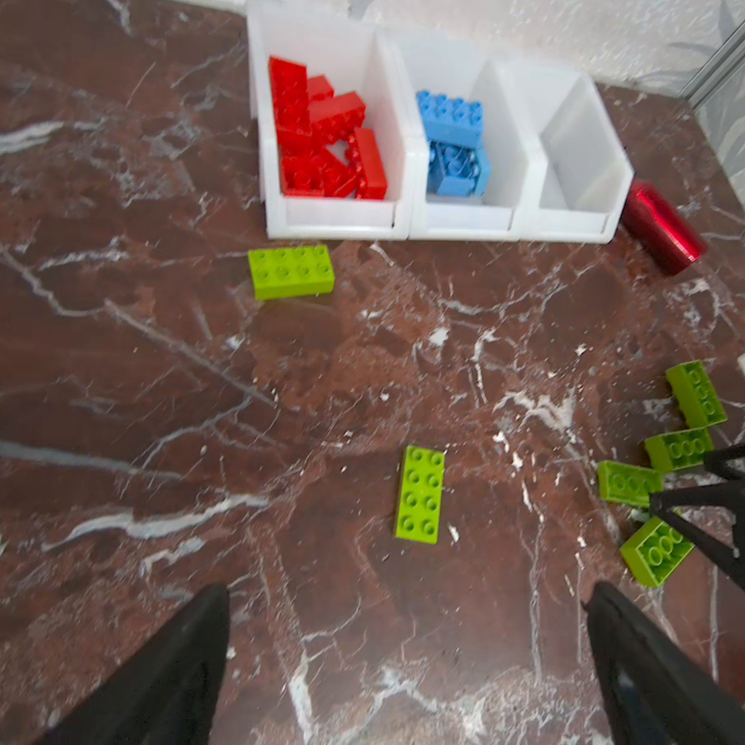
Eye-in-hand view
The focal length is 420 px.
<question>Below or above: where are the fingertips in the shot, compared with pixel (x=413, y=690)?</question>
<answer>above</answer>
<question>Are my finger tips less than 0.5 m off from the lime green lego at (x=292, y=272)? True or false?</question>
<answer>true</answer>
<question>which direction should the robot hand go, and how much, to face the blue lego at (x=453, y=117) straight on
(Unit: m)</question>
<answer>right 0.047; up 0.110</answer>
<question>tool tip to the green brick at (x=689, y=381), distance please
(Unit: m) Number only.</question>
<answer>0.449</answer>
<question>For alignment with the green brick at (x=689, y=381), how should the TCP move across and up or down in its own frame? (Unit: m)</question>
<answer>right 0.296; down 0.115</answer>
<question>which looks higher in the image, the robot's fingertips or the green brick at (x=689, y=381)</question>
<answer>the green brick at (x=689, y=381)</answer>
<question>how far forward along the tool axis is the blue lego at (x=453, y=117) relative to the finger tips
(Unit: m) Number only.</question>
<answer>0.371</answer>
